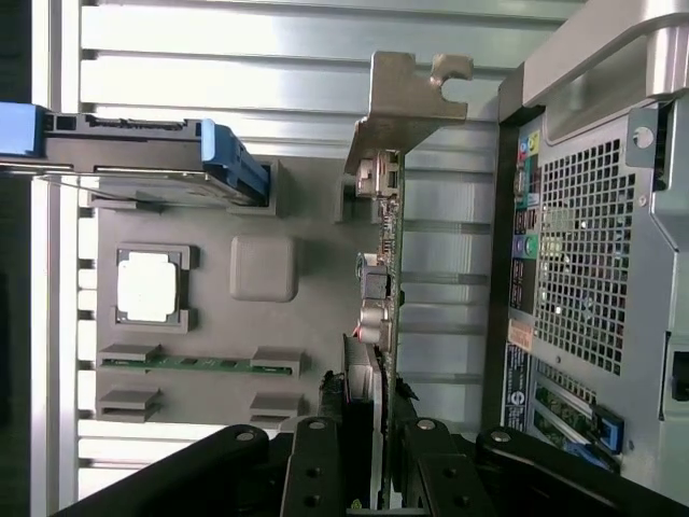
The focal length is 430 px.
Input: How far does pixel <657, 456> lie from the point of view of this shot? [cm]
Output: 16.6 cm
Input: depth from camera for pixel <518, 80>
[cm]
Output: 27.5 cm
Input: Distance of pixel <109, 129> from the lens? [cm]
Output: 16.8 cm
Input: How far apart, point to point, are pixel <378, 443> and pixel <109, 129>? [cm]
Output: 15.5 cm
